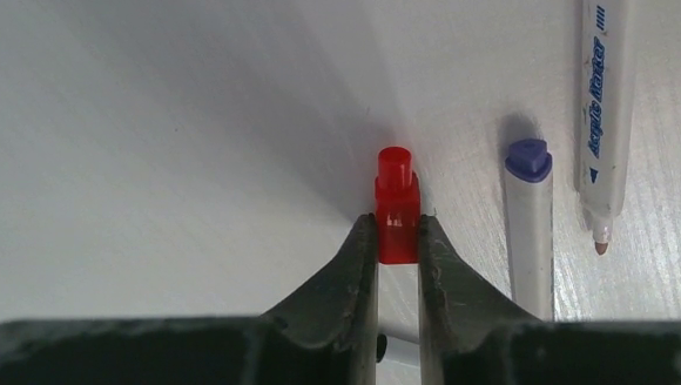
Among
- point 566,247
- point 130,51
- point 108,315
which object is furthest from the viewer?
point 108,315

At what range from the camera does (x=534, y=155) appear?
0.413 ft

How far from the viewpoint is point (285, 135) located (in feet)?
0.44

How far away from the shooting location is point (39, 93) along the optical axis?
13.2 cm

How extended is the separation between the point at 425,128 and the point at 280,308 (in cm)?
6.8

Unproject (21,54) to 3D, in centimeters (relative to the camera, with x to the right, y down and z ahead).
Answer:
(-7.4, -3.3, 12.6)

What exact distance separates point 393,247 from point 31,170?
10.0 centimetres

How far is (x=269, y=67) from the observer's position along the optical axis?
12.4cm

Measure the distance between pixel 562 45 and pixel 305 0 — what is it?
0.06 metres

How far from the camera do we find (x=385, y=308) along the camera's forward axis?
6.87 inches

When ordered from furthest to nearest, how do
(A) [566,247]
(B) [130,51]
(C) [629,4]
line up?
1. (A) [566,247]
2. (B) [130,51]
3. (C) [629,4]

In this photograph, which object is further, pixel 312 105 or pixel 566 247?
pixel 566 247

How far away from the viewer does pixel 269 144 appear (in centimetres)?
13.7

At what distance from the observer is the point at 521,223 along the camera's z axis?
14.0cm

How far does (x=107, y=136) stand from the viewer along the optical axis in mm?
139

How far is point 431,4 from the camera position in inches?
4.41

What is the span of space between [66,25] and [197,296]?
91mm

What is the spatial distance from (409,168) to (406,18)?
3.9 centimetres

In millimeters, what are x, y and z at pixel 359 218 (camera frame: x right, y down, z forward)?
(6, 7, 140)

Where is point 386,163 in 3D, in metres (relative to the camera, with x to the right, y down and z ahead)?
(0.012, -0.008, 0.131)

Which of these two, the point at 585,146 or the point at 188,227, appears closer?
the point at 585,146

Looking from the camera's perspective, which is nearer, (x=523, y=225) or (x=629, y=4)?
(x=629, y=4)
